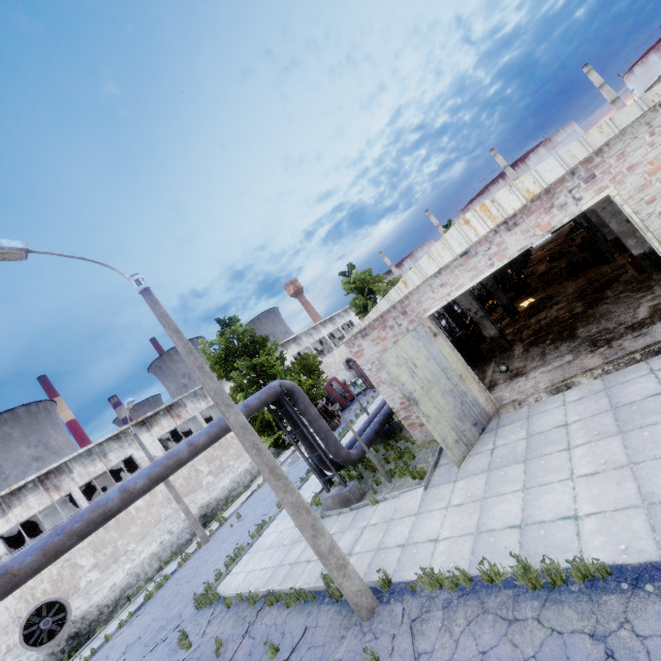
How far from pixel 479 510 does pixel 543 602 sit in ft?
8.58

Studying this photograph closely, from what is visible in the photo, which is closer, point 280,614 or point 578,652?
point 578,652

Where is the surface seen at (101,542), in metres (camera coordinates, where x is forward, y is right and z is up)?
(21.56, -14.93, -13.85)

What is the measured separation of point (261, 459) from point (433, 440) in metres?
7.72

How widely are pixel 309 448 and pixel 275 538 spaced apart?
14.9 ft

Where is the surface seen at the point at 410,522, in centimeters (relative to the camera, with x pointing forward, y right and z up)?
(886, 215, -514)

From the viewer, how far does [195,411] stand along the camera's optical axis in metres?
29.9

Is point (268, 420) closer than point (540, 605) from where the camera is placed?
No

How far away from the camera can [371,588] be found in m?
7.60

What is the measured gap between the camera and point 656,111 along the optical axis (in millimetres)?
7160

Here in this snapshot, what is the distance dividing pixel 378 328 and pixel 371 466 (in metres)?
5.68

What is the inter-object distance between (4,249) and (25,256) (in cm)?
35

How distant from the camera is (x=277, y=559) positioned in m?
12.3

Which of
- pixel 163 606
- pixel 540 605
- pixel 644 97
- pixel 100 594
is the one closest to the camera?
pixel 540 605

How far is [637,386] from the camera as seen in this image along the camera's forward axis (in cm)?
770

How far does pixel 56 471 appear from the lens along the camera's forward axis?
72.1 feet

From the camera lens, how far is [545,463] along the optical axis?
7.46m

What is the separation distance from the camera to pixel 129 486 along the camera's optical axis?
8.00m

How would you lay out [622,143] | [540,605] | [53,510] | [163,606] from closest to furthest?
[540,605] → [622,143] → [163,606] → [53,510]

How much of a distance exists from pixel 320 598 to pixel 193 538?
67.8ft

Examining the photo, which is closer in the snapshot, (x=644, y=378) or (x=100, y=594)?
(x=644, y=378)

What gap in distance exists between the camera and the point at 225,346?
1552 centimetres

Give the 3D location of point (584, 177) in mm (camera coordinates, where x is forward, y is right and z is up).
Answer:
(8094, 6209, 3756)
